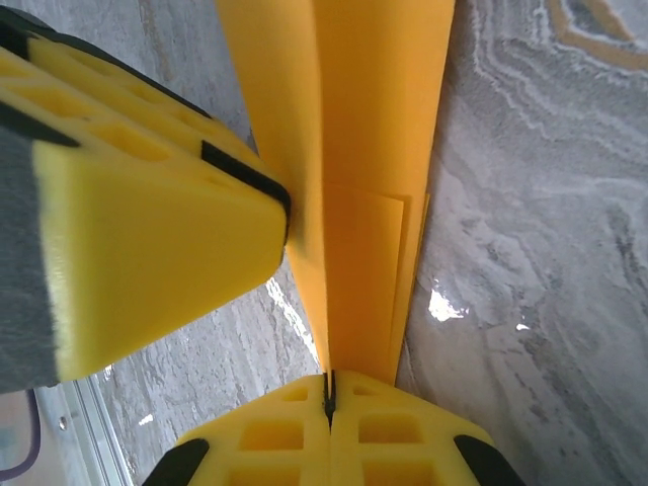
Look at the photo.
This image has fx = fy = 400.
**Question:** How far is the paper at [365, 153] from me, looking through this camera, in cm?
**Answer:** Seen from the camera, the paper at [365, 153] lies at a depth of 8.3cm.

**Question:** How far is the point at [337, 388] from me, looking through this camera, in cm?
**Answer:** Measured from the camera, the point at [337, 388] is 8.1cm away.

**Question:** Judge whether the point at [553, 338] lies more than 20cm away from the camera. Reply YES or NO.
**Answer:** NO

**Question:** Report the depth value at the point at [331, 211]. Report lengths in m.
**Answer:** The distance from the camera to the point at [331, 211] is 0.090m.

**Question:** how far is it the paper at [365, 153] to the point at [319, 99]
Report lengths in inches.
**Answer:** Straight-line distance, the paper at [365, 153] to the point at [319, 99]: 0.8in.

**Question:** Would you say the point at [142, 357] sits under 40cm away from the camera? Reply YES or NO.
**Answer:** YES

